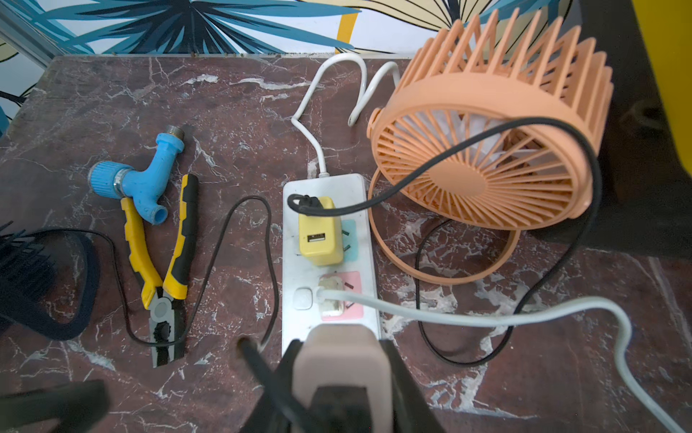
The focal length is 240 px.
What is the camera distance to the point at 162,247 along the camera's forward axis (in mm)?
262

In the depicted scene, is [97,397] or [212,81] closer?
[97,397]

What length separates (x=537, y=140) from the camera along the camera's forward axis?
118mm

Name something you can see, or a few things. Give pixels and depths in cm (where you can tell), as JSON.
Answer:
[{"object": "yellow adapter", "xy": [319, 237], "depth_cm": 16.8}, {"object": "orange fan", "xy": [487, 150], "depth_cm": 13.2}, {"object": "thin black cable", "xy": [270, 262]}, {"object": "white plug", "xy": [328, 296], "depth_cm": 18.5}, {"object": "blue tap fitting", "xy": [143, 179], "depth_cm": 26.4}]

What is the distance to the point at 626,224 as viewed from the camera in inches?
5.75

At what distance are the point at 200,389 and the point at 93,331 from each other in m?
0.131

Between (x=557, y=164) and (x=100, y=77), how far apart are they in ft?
1.820

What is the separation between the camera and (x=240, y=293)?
0.237 m

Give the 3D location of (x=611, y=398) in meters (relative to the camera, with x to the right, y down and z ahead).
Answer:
(0.203, 0.128, 0.181)

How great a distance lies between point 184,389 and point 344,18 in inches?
16.29

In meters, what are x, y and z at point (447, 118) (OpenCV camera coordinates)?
(0.057, -0.048, 0.130)

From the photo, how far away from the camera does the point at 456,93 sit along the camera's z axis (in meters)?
0.120

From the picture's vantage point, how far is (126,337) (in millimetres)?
236

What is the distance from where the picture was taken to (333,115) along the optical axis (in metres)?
0.293

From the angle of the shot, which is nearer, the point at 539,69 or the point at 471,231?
the point at 539,69

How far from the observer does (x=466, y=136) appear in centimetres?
13.1

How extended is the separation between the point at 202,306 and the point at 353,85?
0.287 metres

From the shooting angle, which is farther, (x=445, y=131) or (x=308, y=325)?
(x=308, y=325)
